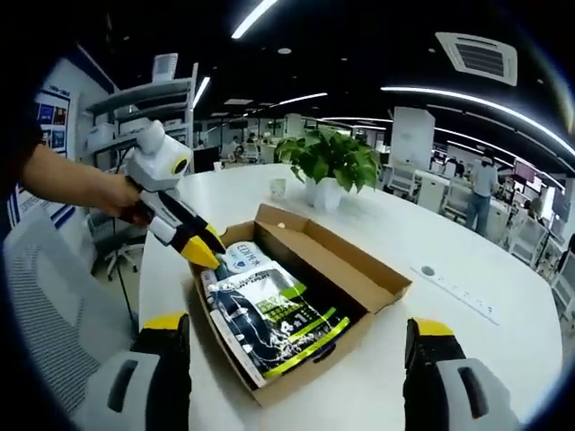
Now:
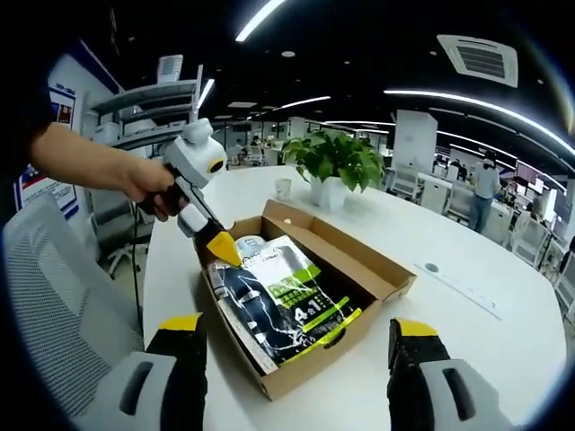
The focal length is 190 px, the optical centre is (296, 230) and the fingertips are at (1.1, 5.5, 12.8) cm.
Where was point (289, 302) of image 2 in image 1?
[276, 317]
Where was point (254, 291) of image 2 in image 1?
[242, 308]
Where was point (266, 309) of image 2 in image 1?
[253, 323]
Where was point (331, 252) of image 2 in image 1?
[325, 259]
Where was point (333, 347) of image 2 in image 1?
[323, 361]
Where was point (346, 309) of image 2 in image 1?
[333, 319]
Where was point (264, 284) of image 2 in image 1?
[252, 301]
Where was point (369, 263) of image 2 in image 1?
[364, 268]
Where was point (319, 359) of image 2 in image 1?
[308, 372]
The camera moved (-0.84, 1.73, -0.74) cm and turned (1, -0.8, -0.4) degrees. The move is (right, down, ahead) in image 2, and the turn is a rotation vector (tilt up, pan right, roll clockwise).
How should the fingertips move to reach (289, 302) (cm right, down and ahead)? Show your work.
Match in image 1: (276, 317)
Lens distortion: too large to triangulate
Depth ≈ 20.4 cm
Right of the camera ≈ -0.8 cm
Down from the camera ≈ 8.2 cm
From the fingertips = (right, down, depth) − fingertips = (-0.8, 8.2, 20.4) − (1.1, 5.5, 12.8) = (-1.9, 2.7, 7.6) cm
Between the fingers? no
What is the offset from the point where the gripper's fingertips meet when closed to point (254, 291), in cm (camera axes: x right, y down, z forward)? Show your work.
Match in image 1: (242, 308)
Lens distortion: too large to triangulate
Depth ≈ 21.1 cm
Right of the camera ≈ -4.9 cm
Down from the camera ≈ 7.2 cm
From the fingertips = (right, down, depth) − fingertips = (-4.9, 7.2, 21.1) − (1.1, 5.5, 12.8) = (-6.0, 1.7, 8.3) cm
Between the fingers? no
